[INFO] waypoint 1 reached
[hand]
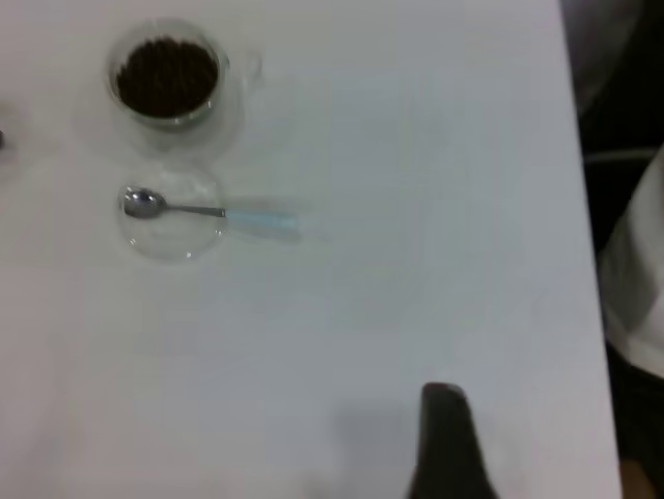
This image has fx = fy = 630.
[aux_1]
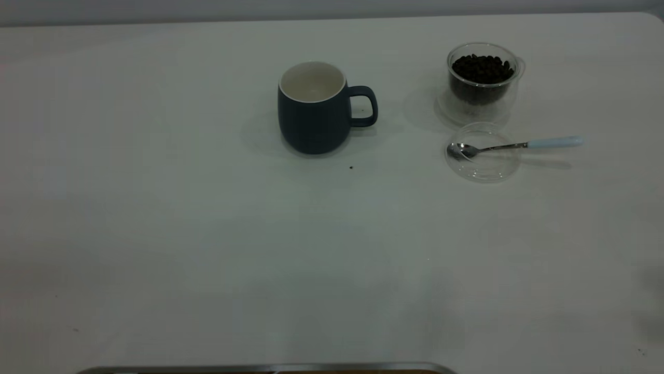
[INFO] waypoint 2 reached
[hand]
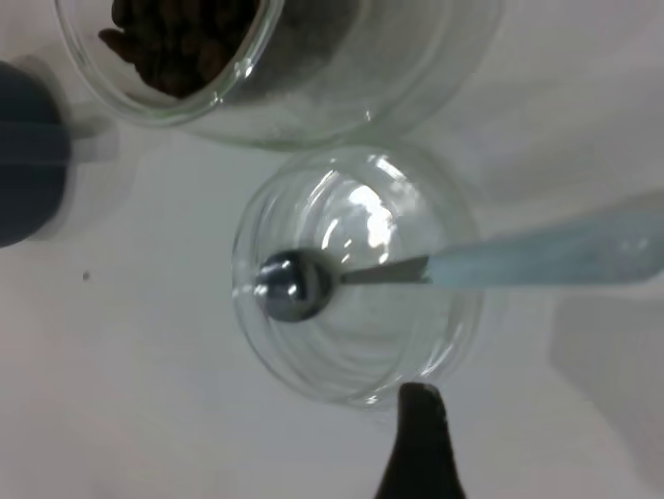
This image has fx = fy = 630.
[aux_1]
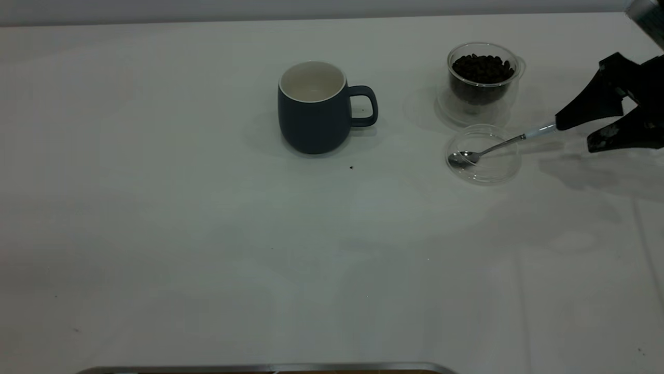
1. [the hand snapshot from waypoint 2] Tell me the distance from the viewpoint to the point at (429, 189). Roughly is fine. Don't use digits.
nineteen centimetres
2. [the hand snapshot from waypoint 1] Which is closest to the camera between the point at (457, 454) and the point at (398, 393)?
the point at (457, 454)
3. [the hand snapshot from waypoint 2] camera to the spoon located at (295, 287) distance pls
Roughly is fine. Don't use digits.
twenty-two centimetres
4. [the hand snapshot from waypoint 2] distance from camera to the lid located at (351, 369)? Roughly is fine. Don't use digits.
twenty-two centimetres
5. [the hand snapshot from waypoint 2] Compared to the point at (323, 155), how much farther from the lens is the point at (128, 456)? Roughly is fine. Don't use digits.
nine centimetres
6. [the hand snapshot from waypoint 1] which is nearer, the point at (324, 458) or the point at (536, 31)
the point at (324, 458)
